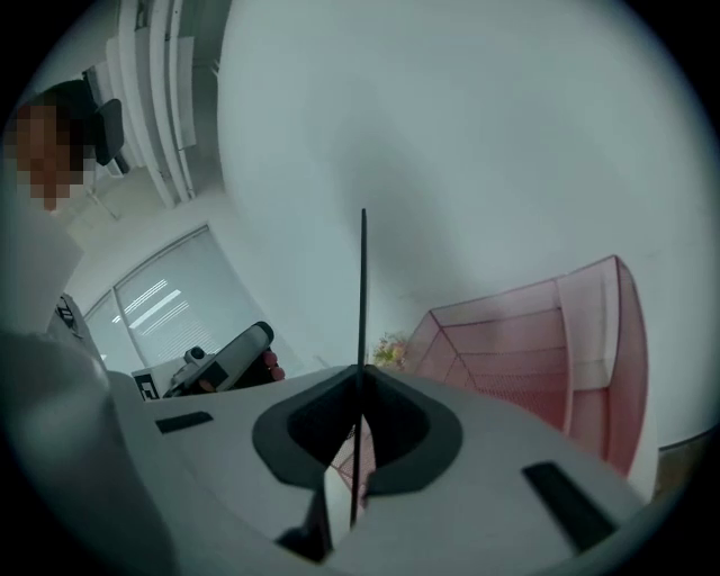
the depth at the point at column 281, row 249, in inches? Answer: 32.5 inches
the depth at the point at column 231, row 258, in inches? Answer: 45.2 inches
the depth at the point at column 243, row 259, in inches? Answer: 47.0 inches
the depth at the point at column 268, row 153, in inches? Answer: 18.9 inches
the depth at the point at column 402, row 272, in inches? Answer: 15.9 inches
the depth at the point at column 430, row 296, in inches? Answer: 14.8 inches
